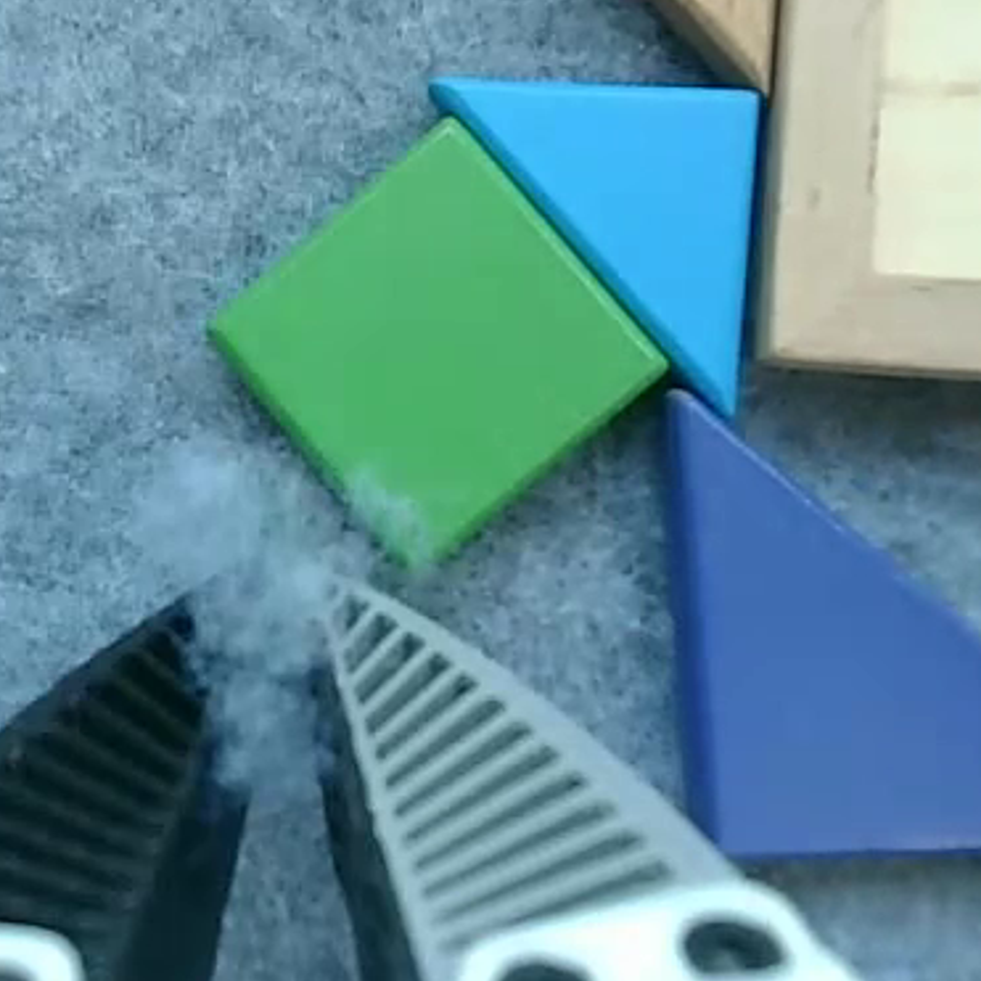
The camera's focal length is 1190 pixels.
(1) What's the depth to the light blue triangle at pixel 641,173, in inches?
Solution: I'd estimate 4.8 inches.
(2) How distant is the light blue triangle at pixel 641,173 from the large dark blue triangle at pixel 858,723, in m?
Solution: It comes to 0.057 meters.
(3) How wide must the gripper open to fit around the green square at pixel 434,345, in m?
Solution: It measures about 0.034 meters.
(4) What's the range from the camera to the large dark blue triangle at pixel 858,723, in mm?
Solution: 115 millimeters or so.
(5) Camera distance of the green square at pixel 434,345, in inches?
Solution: Estimated at 4.8 inches.
